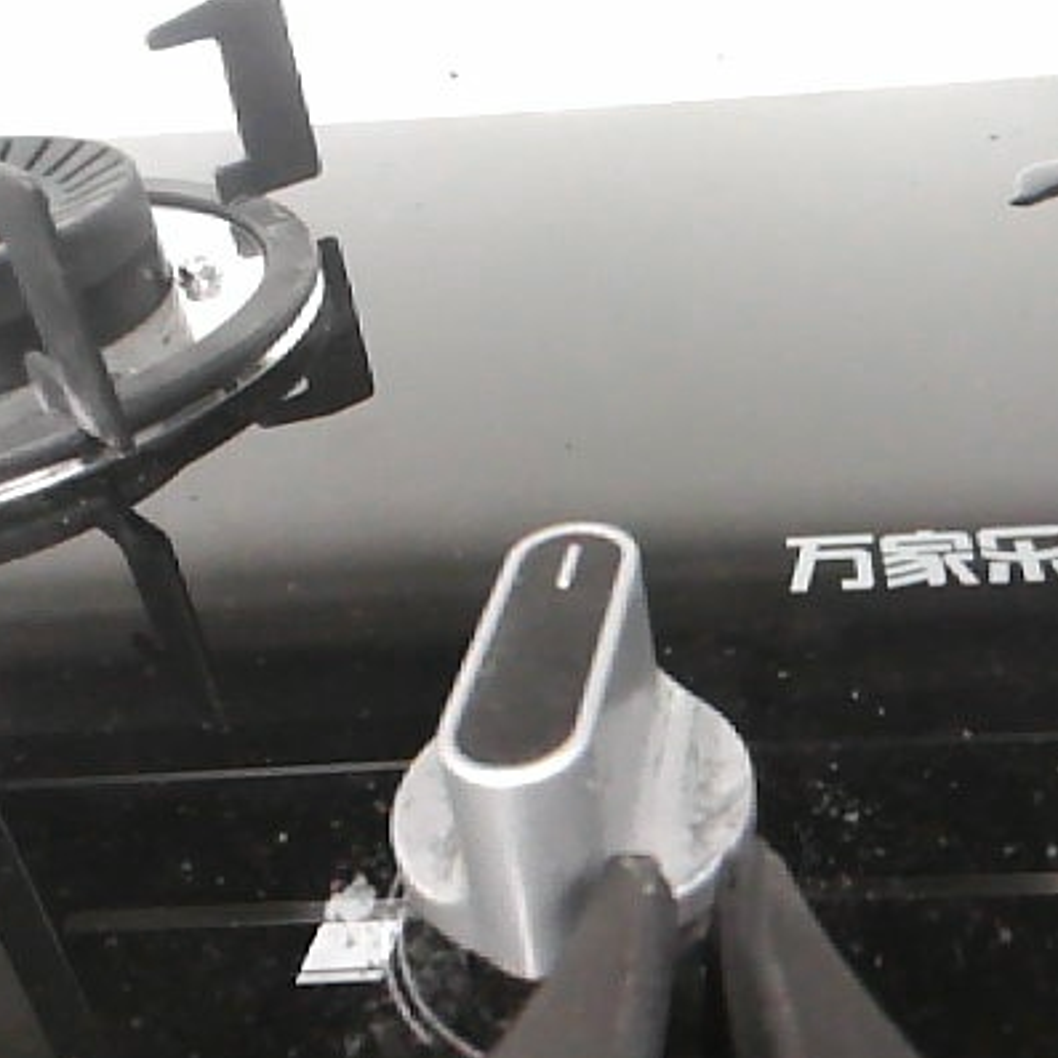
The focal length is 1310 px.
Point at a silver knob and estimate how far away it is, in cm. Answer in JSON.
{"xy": [571, 755], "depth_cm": 13.6}
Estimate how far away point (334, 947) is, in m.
0.165
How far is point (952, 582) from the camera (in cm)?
21.7
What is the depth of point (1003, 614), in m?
0.209
